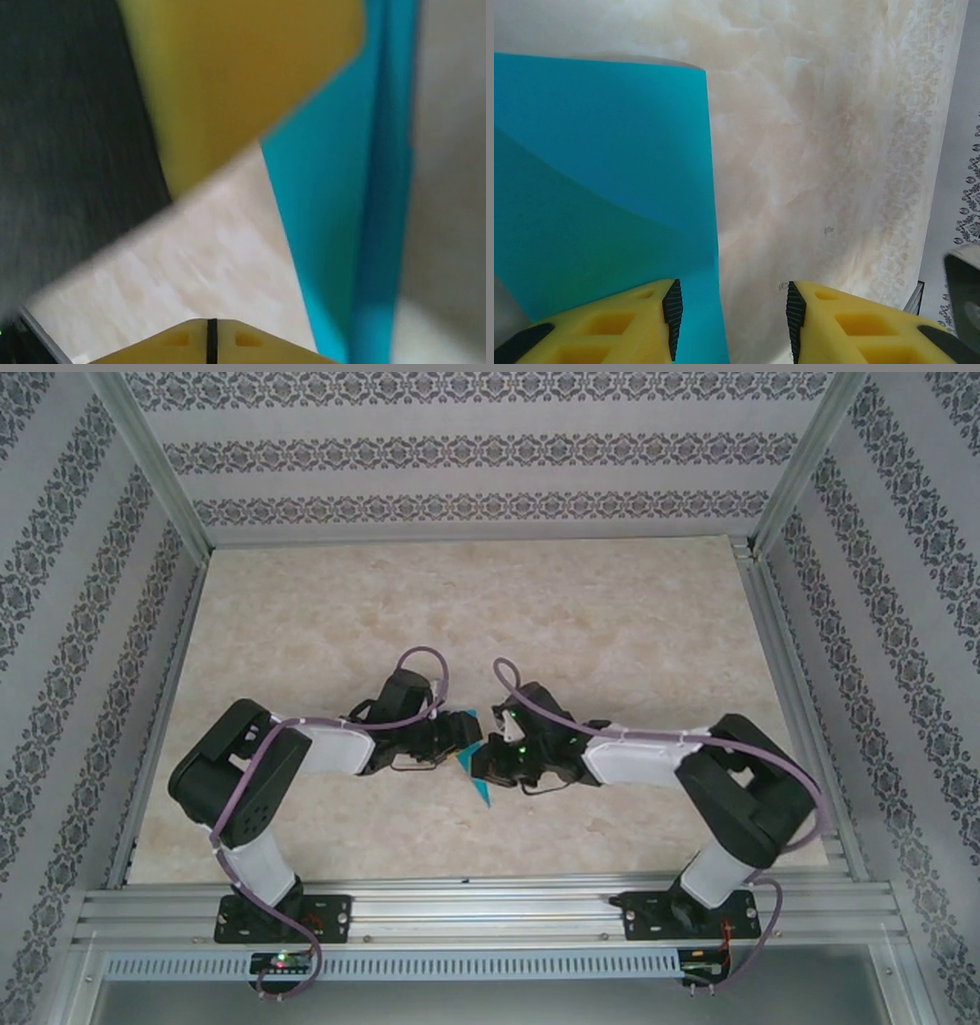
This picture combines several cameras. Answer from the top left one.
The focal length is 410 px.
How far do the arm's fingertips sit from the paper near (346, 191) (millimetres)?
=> 49
